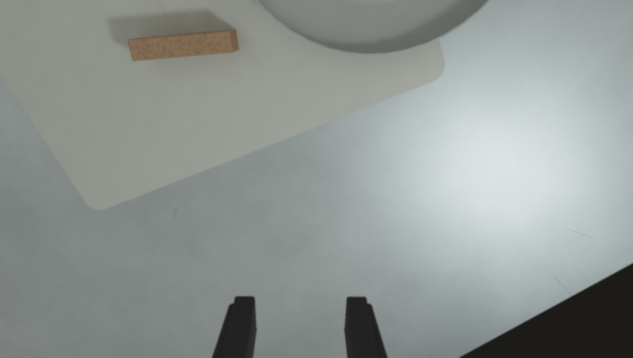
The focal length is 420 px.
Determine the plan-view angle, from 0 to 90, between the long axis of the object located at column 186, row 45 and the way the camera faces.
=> ~82°.
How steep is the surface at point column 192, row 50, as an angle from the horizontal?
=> ~0°.
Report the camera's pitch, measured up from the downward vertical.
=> ~21°.
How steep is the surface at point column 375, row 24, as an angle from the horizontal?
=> ~20°.
